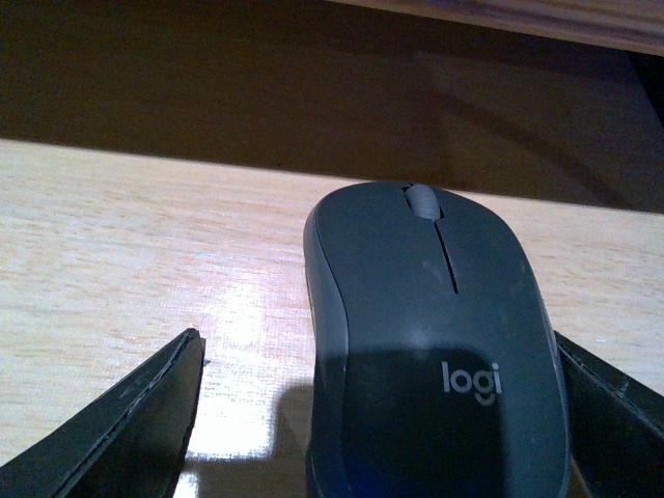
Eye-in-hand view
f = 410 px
Q: The gripper must shift which way to line up with the mouse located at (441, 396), left or right?
A: right
